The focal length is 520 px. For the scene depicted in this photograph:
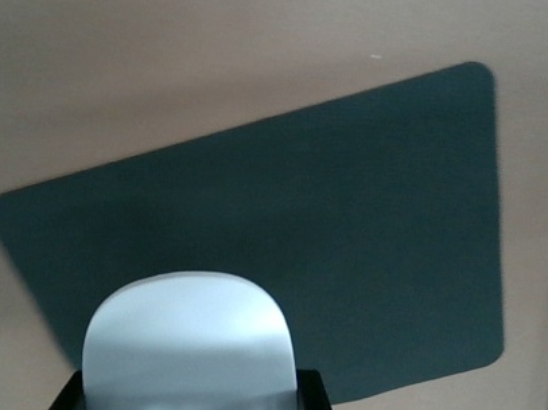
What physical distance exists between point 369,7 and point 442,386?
0.206 metres

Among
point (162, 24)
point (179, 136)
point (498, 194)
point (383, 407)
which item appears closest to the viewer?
point (162, 24)

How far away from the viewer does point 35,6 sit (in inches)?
6.83

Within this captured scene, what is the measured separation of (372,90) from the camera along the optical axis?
0.678 ft

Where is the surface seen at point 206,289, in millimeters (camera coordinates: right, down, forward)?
(-19, 23, 143)

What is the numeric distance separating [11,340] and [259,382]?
5.94 inches

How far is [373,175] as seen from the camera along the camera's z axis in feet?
0.734

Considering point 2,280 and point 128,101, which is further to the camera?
point 2,280

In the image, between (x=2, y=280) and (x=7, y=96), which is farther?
(x=2, y=280)

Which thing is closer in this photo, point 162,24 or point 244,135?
point 162,24

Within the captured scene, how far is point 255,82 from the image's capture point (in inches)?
7.80

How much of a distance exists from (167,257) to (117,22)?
101 millimetres

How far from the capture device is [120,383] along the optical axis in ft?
0.466

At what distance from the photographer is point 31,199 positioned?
206mm

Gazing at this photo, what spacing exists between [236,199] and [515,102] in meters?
0.120

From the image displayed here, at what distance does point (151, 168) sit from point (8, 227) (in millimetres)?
67

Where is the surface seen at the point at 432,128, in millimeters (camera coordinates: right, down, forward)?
(64, -31, 218)

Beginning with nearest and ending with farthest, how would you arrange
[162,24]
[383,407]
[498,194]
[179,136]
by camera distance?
[162,24]
[179,136]
[498,194]
[383,407]

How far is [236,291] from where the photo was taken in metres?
0.144

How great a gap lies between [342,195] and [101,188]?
0.101 m

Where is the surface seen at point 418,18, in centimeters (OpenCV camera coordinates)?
(5.3, -6.9, 19.6)

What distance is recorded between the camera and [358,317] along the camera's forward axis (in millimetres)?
259

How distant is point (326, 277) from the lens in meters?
0.245
